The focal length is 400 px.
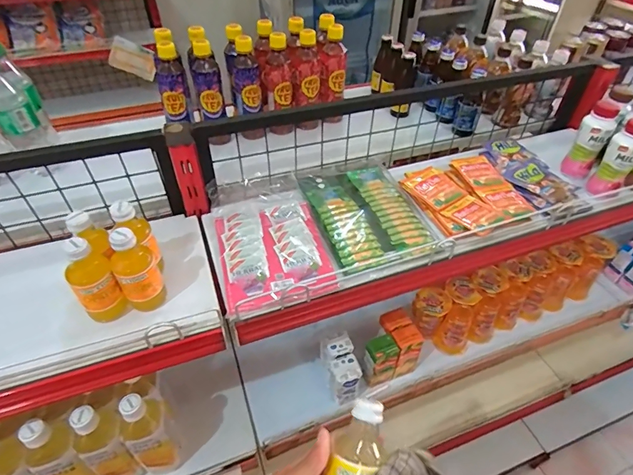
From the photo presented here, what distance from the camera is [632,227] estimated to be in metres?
0.998

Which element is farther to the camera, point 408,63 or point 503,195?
point 408,63

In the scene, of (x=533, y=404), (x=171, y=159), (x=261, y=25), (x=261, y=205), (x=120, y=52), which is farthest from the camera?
(x=120, y=52)

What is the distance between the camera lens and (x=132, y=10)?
6.953ft

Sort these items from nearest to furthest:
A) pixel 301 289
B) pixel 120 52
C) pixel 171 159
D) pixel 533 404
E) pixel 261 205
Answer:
pixel 301 289
pixel 171 159
pixel 261 205
pixel 533 404
pixel 120 52

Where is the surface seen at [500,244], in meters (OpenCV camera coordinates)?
(0.306, 0.012, 0.664)

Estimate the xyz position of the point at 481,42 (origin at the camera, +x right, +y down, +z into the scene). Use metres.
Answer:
(0.393, -0.464, 0.945)

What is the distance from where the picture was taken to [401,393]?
0.773m

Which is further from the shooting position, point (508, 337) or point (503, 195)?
point (508, 337)

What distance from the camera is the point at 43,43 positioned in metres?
1.846

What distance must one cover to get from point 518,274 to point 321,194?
468 mm

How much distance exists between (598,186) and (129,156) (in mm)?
794

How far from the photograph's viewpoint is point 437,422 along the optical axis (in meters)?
1.076

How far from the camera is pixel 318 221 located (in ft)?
2.175

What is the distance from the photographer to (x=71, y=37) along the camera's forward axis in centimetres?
183.0

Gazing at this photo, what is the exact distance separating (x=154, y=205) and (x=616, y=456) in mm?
1696

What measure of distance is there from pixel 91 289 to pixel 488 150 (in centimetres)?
73.7

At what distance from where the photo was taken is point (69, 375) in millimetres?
482

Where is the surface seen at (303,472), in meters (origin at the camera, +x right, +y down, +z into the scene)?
(-0.011, 0.197, 0.334)

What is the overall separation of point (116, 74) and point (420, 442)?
2.356 meters

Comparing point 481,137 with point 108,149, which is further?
point 481,137

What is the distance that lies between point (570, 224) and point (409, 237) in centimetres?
30.3

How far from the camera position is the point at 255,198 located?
0.704 meters
